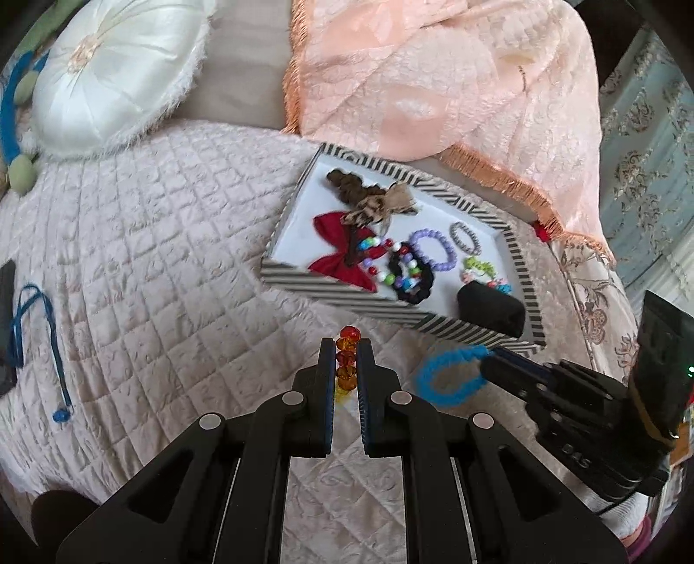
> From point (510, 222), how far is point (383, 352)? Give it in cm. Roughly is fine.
46
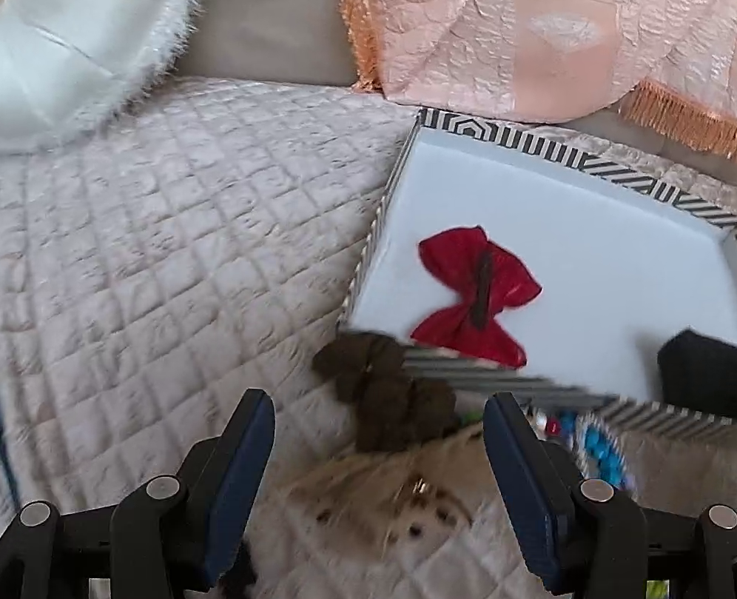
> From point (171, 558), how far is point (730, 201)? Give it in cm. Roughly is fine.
60
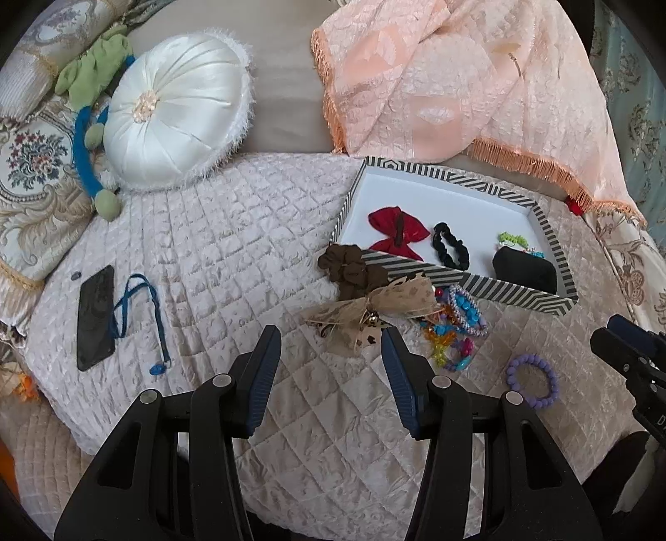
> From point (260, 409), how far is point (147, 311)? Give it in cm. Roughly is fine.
26
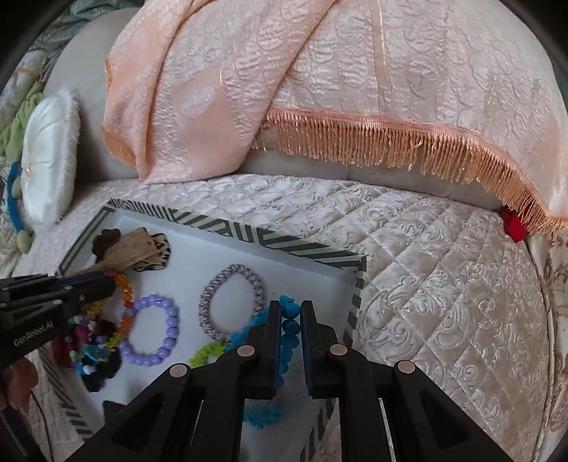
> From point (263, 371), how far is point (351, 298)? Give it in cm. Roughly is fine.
9
